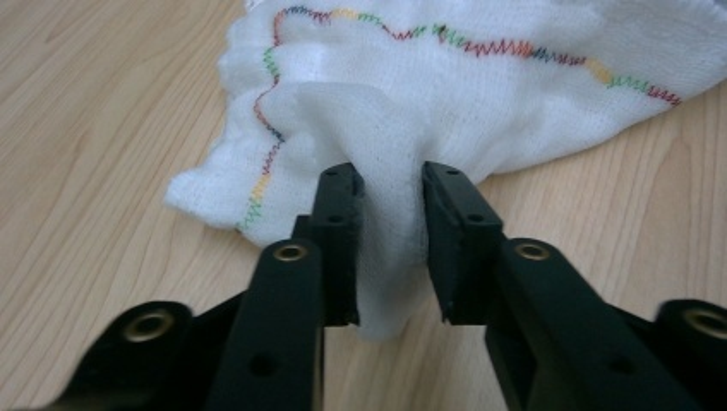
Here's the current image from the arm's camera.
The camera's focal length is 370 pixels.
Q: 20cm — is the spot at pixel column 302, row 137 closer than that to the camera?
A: Yes
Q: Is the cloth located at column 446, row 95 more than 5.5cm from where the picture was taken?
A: Yes
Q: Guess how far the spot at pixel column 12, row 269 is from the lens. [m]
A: 0.143m
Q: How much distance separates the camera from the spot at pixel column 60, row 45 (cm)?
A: 19.4cm
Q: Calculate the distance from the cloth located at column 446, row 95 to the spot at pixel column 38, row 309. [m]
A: 0.165m
